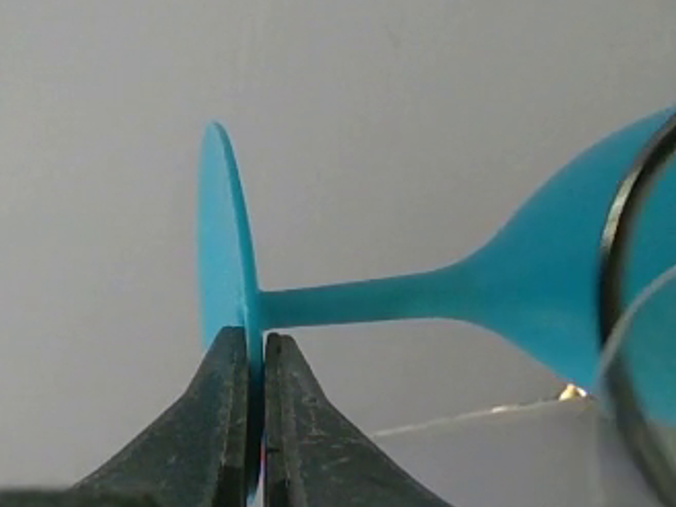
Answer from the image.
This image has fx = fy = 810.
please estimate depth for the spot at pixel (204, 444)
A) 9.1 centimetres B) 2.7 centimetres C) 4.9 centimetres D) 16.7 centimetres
A)

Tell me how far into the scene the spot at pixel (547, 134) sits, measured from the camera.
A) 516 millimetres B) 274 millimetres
A)

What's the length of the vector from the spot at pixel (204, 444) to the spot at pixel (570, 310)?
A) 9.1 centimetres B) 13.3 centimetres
A)

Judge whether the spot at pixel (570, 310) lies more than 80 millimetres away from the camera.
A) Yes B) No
A)

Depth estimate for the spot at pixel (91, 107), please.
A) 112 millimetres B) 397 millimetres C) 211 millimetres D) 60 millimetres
B)

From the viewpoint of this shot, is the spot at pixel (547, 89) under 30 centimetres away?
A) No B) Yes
A)

